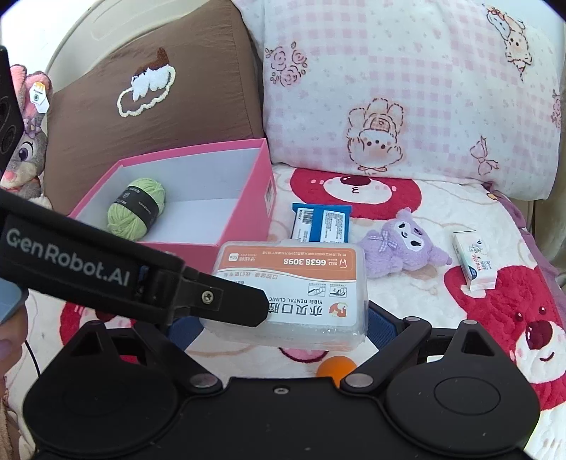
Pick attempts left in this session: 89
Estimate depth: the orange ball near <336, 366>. ~8.1 inches
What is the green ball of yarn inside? The pink and white box
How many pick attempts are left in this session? 89 pick attempts
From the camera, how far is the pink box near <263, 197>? ~13.2 inches
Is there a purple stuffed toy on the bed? Yes, there is a purple stuffed toy on the bed.
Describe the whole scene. A black gripper marked GenRobotAI holds a clear container with an orange and white label above a bed. On the bedding are an open pink and white box with green yarn in it, a purple plush toy, a small round orange object and some small packages. A brown pillow and a pink checked pillow are at the back.
